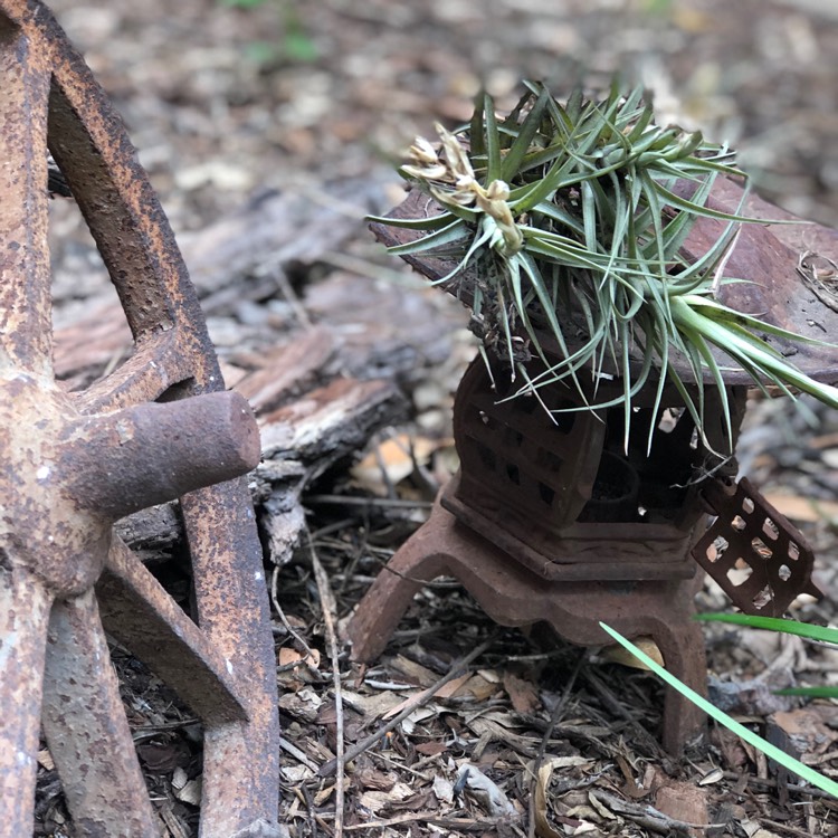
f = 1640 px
Width across the dry leaf at pixel (392, 463), please.
Answer: The dry leaf at pixel (392, 463): about 0.026 meters.
Figure out the length of the fallen twig at pixel (407, 710).
Answer: Roughly 0.107 meters at its longest.
how wide the lantern body is?
Answer: I'd say 0.130 meters.
I'd like the distance from the camera to the dry leaf at pixel (392, 463).
Answer: 1.005 meters from the camera.
Please compare the fallen twig at pixel (407, 710) and the wheel spoke at pixel (168, 639) and say which is nearer to the camera.
Answer: The wheel spoke is nearer.
